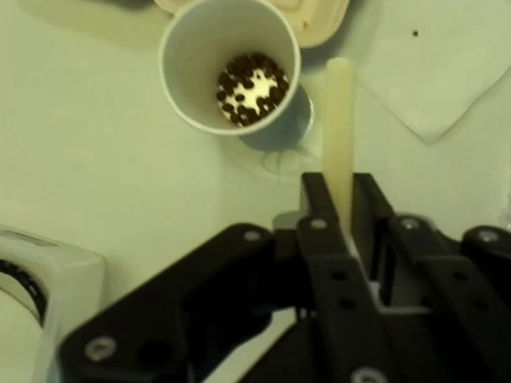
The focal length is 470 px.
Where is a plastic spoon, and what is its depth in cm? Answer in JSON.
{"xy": [339, 116], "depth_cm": 16.6}
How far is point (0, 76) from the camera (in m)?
0.438
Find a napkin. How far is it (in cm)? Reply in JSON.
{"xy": [445, 64], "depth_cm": 37.4}
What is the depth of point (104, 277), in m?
0.416
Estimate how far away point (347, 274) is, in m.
0.098
